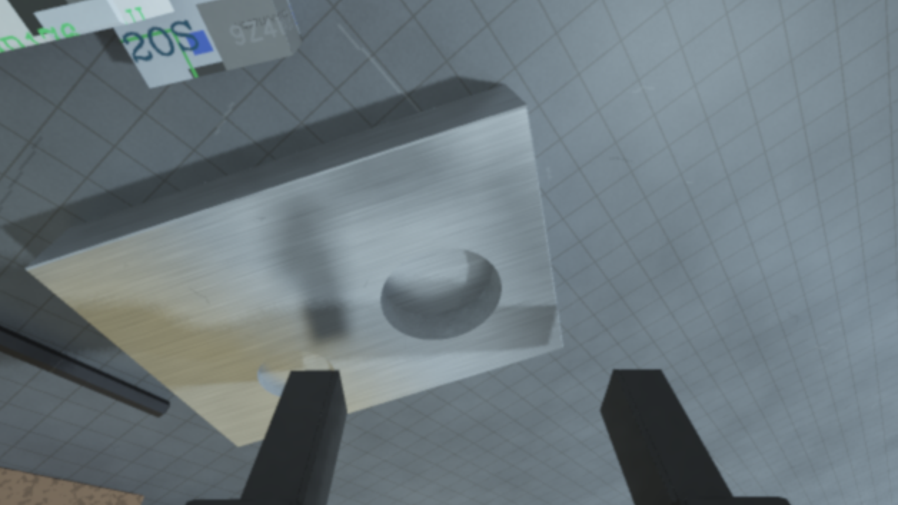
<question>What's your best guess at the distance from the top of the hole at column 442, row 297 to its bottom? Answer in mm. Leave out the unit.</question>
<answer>12</answer>
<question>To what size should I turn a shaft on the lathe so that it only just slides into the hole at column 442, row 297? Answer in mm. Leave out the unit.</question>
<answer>39</answer>
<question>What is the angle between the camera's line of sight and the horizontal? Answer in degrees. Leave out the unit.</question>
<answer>53</answer>
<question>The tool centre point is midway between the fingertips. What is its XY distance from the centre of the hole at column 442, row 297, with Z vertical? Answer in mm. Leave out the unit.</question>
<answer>22</answer>
